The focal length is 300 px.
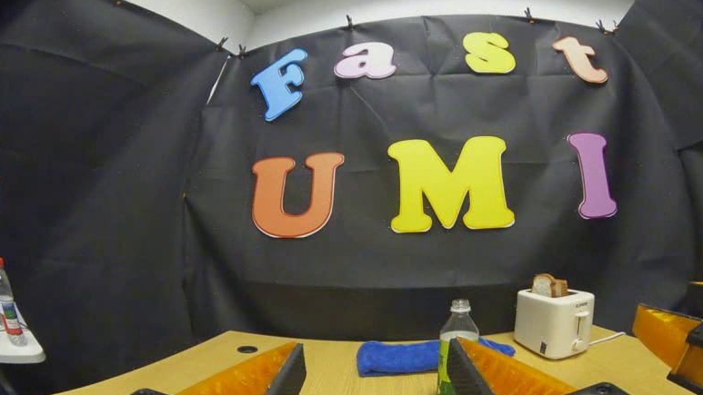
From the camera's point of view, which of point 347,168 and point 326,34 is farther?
point 326,34

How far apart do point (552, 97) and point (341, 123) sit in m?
0.72

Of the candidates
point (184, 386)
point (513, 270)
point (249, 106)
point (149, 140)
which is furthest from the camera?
point (249, 106)

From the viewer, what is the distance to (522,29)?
860 millimetres

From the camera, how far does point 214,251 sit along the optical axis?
0.89 m

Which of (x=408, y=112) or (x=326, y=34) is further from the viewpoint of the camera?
(x=326, y=34)

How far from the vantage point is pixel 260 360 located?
0.11 m

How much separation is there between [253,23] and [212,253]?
5.136ft

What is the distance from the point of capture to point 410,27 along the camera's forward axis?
3.304 ft

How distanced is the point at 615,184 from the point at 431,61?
778 mm

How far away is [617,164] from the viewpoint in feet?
2.01

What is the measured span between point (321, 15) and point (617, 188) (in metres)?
1.59

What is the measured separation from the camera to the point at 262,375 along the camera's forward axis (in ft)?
0.32

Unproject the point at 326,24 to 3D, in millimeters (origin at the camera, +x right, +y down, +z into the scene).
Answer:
(-148, -1009, 1233)

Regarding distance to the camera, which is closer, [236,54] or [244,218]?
[244,218]

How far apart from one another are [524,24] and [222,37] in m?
1.47

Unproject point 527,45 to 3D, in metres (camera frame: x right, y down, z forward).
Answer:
(0.651, -0.695, 0.828)

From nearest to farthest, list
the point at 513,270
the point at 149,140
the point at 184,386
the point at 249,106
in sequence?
the point at 184,386 → the point at 513,270 → the point at 149,140 → the point at 249,106

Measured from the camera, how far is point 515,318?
625mm

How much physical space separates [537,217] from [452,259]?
272mm

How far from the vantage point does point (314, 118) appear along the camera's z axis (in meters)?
0.99

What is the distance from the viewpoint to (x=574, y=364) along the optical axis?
13.77 inches

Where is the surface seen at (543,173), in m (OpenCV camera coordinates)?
(0.531, -0.089, 0.683)
